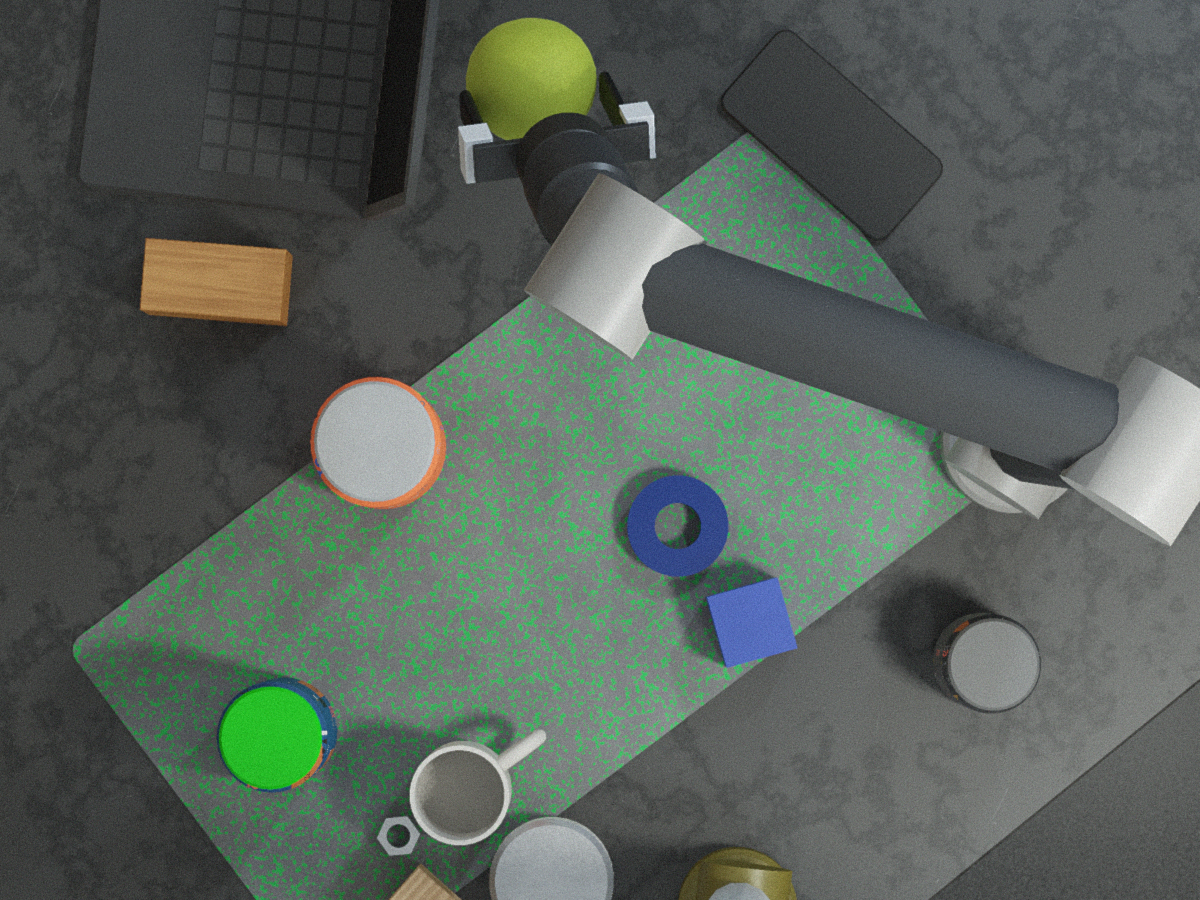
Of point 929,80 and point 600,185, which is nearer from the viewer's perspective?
point 600,185

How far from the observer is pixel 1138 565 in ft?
10.548

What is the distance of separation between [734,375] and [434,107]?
0.915ft

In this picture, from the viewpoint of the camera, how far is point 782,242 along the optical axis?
3.219m

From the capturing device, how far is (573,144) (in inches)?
108.73

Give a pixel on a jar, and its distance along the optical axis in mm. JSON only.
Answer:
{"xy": [276, 734], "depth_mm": 3065}

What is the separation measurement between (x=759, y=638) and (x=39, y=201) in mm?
584

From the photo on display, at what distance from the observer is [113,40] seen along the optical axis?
3212 millimetres

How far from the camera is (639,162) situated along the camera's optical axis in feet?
10.571

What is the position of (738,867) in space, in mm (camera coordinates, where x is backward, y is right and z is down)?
(-3089, 92, 277)

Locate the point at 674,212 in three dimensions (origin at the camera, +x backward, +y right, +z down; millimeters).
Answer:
(-3219, 52, -164)

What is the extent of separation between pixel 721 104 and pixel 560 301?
58.6cm

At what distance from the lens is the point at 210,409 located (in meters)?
3.218

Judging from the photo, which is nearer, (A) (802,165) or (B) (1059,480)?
(B) (1059,480)

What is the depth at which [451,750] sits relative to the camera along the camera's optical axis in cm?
312.3

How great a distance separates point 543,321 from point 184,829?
0.430 m

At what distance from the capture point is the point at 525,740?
10.299 ft

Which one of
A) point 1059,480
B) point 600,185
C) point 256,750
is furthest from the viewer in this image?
point 256,750
